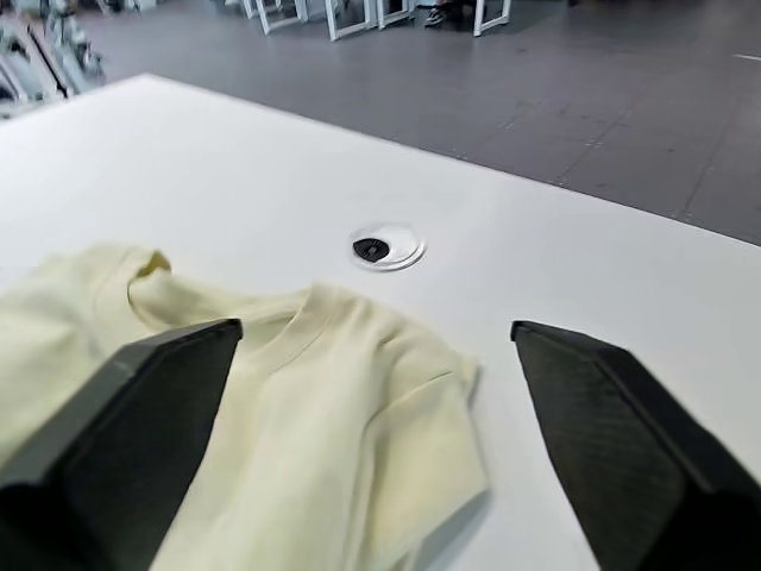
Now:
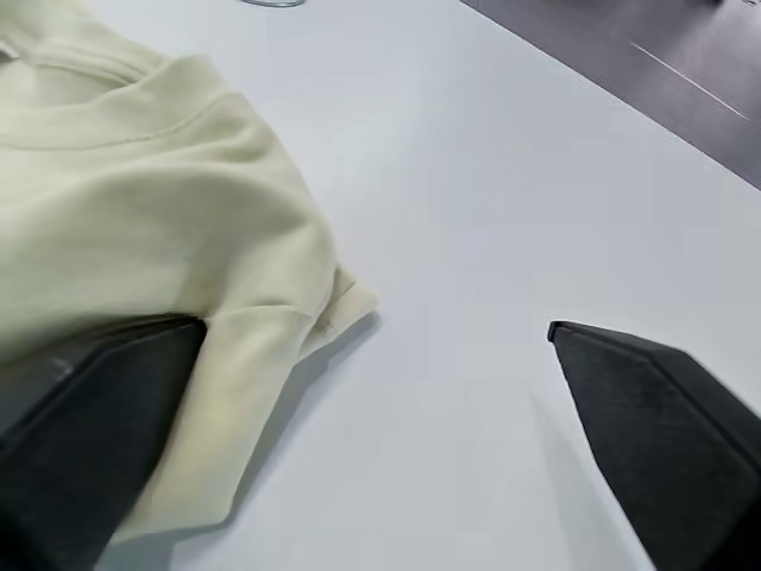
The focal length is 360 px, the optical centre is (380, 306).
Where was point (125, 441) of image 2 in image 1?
on the gripper
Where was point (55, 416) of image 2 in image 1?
on the gripper
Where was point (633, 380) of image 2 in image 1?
on the gripper
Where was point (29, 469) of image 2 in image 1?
on the gripper
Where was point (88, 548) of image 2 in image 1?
on the gripper
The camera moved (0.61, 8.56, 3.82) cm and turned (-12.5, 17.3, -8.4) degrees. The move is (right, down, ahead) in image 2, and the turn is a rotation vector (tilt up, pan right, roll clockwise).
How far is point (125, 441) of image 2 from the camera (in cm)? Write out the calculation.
In image 1: it moves with the camera, so can't triangulate
Estimated depth: about 6.9 cm
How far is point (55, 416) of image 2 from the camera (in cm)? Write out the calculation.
In image 1: it moves with the camera, so can't triangulate
Estimated depth: about 5.4 cm
